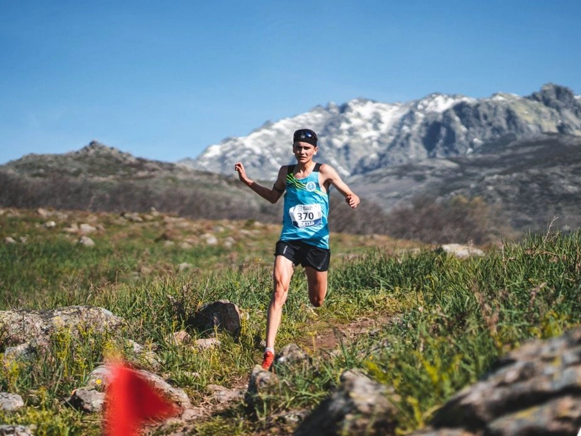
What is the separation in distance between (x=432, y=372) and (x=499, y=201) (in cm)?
5082

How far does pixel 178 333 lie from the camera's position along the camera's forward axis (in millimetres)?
5671

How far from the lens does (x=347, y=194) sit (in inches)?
206

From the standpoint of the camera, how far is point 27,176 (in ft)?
126

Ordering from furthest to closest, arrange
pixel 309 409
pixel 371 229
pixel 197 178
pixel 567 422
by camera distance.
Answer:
pixel 197 178 → pixel 371 229 → pixel 309 409 → pixel 567 422

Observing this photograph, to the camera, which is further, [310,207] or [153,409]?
[310,207]

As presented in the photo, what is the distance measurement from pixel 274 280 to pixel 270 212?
1337 inches

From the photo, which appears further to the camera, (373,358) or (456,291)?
(456,291)

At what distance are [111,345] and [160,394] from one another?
0.87 meters

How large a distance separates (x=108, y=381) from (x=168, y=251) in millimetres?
13766

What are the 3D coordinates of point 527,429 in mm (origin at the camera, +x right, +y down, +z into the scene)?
(1019, 906, 2263)

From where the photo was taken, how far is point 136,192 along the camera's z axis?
121 feet

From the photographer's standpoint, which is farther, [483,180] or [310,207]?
[483,180]

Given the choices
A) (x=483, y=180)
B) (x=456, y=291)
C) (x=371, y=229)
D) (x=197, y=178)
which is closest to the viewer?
(x=456, y=291)

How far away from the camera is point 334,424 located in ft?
9.76

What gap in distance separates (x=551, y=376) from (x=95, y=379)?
3591 millimetres

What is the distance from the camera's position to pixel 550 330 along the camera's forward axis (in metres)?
3.32

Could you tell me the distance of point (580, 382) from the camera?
2298mm

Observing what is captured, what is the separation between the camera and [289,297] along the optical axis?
21.9 ft

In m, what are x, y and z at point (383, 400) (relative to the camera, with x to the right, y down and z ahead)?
(0.52, 1.01, 2.95)

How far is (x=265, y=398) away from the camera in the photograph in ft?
12.5

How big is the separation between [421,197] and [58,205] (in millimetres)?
26380

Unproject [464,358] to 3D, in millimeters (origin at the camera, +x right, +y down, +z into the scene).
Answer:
(1084, 877, 3296)
